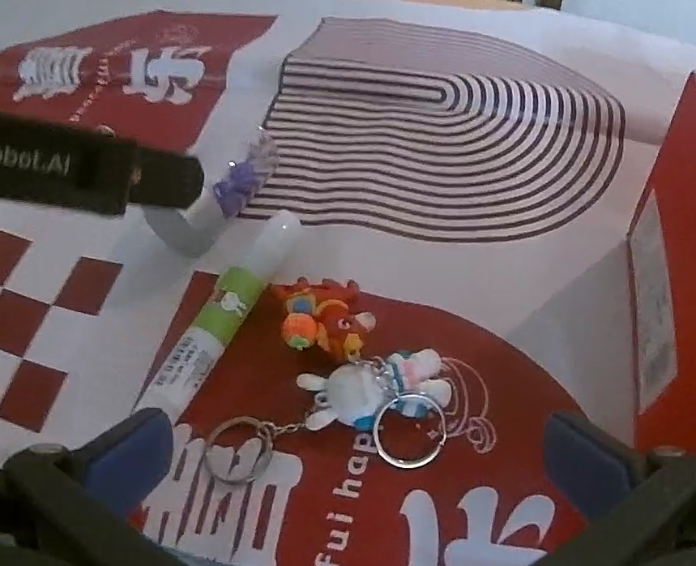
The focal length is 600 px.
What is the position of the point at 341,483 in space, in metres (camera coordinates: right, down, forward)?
(-0.003, 0.077, 0.223)

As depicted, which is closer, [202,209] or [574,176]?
[202,209]

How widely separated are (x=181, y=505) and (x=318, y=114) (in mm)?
241

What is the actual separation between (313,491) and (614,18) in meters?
1.156

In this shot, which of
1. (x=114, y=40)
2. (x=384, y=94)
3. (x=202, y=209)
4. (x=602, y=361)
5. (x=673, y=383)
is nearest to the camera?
(x=673, y=383)

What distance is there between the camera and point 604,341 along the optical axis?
0.263 metres

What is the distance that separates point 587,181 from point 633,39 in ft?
0.659

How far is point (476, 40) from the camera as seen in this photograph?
41.7cm

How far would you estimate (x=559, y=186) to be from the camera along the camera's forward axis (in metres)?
0.321

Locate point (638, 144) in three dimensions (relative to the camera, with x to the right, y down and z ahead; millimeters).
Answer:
(179, -85, 336)

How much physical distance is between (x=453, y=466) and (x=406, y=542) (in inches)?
1.44

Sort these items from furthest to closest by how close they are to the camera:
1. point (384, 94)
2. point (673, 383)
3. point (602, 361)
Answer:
point (384, 94) → point (602, 361) → point (673, 383)

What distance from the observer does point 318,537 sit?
0.689 feet

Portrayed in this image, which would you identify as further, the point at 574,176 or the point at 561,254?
the point at 574,176

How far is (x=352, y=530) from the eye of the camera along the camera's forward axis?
21.2 cm

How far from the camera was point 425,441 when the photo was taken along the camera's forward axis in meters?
0.234

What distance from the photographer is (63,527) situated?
0.216 ft

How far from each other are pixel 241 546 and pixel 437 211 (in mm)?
191

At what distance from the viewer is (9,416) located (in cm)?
24.5

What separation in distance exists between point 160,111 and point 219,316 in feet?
0.598

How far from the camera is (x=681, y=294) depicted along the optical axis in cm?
20.9

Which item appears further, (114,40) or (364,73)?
(114,40)

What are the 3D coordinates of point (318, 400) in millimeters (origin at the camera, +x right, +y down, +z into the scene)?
(-12, 46, 235)
